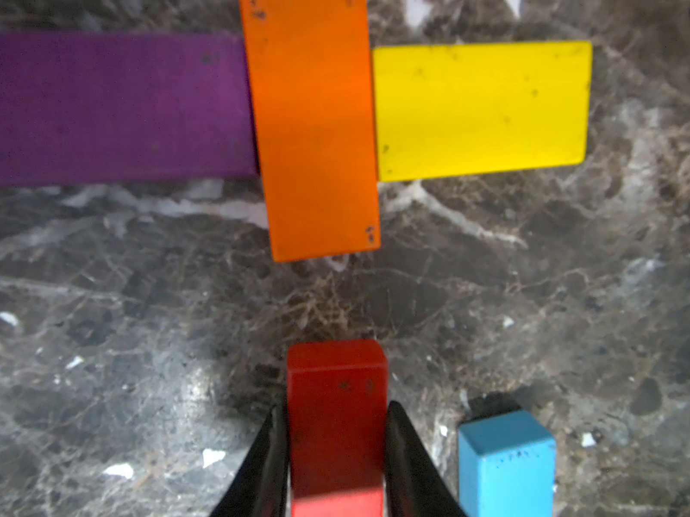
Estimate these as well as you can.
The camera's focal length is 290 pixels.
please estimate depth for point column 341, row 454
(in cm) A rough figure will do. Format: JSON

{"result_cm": 9}

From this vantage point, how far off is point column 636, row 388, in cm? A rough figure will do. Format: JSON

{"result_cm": 13}

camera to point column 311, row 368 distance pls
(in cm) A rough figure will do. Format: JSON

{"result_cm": 8}

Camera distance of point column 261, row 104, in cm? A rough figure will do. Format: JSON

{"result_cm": 7}

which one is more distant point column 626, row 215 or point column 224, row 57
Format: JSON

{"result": "point column 626, row 215"}

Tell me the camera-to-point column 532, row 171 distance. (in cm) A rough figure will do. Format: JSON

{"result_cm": 10}

